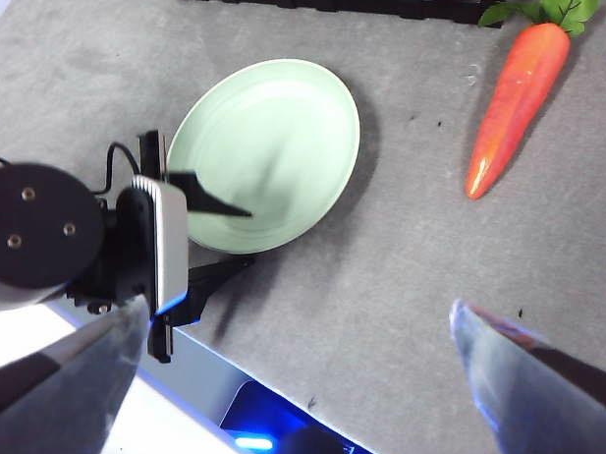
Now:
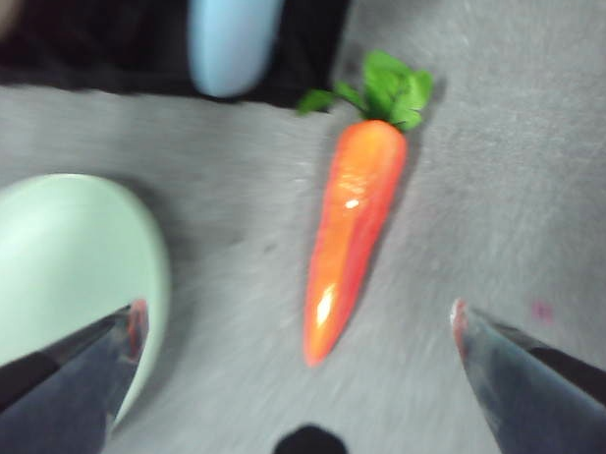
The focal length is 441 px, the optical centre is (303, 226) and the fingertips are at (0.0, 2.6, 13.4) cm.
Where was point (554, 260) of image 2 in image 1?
out of view
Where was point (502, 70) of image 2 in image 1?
out of view
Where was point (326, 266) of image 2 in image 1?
[492, 129]
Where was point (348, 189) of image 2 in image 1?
[518, 71]
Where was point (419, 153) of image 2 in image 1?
[577, 61]
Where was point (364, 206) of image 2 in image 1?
[530, 85]
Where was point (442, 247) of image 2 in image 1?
[588, 128]
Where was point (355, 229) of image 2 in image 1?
[519, 102]
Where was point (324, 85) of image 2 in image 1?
[504, 1]
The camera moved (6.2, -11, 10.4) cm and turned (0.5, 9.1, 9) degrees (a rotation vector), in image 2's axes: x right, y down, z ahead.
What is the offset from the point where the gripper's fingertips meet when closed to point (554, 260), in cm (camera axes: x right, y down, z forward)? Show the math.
In image 1: out of view, so can't triangulate
Depth by eye ≈ 23.7 cm
Right of the camera = (x − centre x) × depth ÷ focal length = (554 − 303) × 23.7 ÷ 441 = 13.5 cm
Down from the camera = (y − centre y) × depth ÷ focal length = (260 − 226) × 23.7 ÷ 441 = 1.8 cm
From the fingertips = (right, down, depth) − fingertips = (13.5, 1.8, 23.7) − (0.0, 2.6, 13.4) = (13.5, -0.8, 10.3) cm
Between the fingers? no
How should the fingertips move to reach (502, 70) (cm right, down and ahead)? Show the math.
In image 1: out of view, so can't triangulate
Depth by eye ≈ 27.7 cm
Right of the camera = (x − centre x) × depth ÷ focal length = (502 − 303) × 27.7 ÷ 441 = 12.5 cm
Down from the camera = (y − centre y) × depth ÷ focal length = (70 − 226) × 27.7 ÷ 441 = -9.8 cm
From the fingertips = (right, down, depth) − fingertips = (12.5, -9.8, 27.7) − (0.0, 2.6, 13.4) = (12.5, -12.4, 14.3) cm
Between the fingers? no
